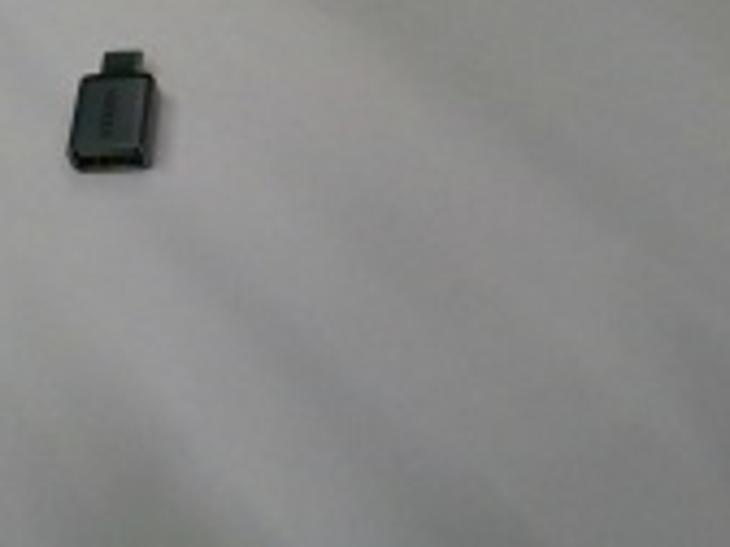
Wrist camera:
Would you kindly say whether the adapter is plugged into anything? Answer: No, it isn't plugged into anything in view.
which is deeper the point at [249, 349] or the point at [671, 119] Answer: Of the point at [249, 349] and the point at [671, 119], the more remote from the camera is the point at [671, 119].
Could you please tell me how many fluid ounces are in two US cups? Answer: 16 US fluid ounces.
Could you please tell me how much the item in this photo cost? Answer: I'm sorry, but I can't tell its price from the photo.
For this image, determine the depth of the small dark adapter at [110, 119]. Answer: In this image, the depth of the small dark adapter at [110, 119] is roughly 168 mm.
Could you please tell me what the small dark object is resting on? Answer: A plain, pale grey surface.
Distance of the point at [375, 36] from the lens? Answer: Looking through the camera, the point at [375, 36] is about 189 mm away.
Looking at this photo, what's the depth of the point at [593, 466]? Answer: In camera coordinates, the point at [593, 466] has a depth of 141 mm.
